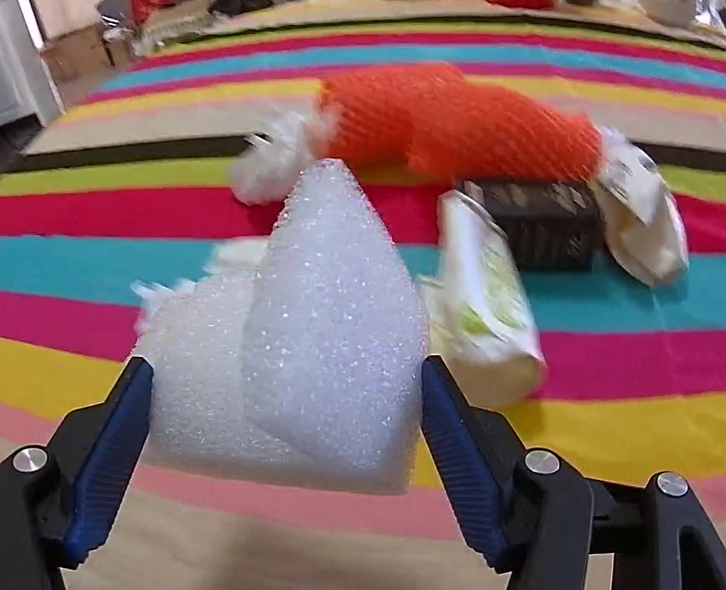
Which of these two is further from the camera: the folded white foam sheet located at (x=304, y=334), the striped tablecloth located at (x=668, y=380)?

the striped tablecloth

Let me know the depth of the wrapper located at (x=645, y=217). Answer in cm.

about 22.5 centimeters

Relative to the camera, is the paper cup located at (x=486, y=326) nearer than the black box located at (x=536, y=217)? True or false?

true

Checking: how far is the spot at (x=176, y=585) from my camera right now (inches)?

about 6.1 inches

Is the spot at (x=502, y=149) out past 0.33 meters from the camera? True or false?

false

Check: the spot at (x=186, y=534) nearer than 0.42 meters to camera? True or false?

true

